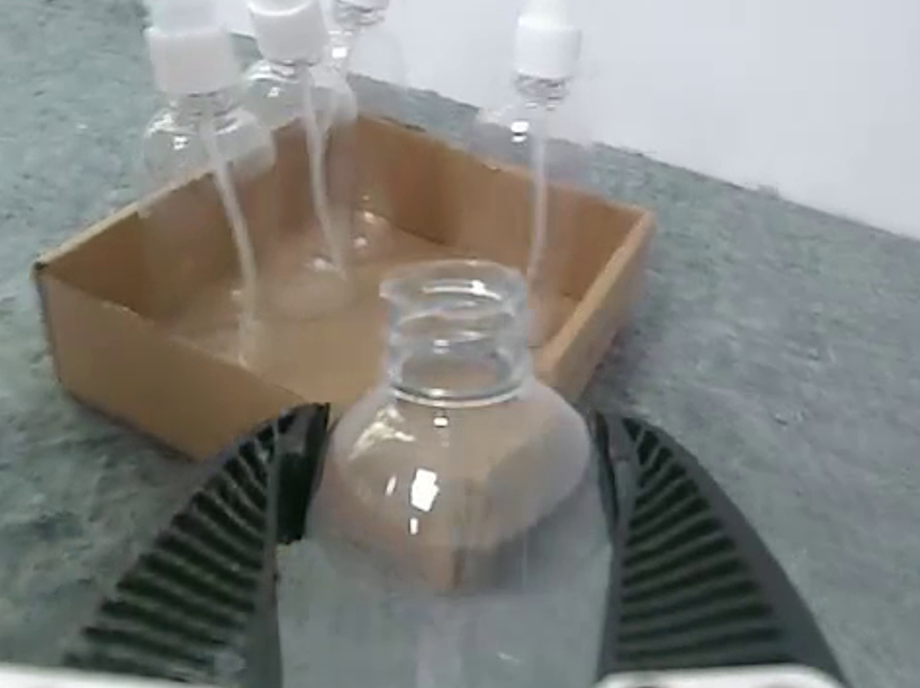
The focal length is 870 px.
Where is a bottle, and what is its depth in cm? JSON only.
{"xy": [207, 208], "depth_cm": 28.5}
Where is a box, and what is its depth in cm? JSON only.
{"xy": [177, 391], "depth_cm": 25.9}
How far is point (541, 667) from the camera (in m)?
0.112
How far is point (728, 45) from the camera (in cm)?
43.2
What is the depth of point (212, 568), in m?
0.095
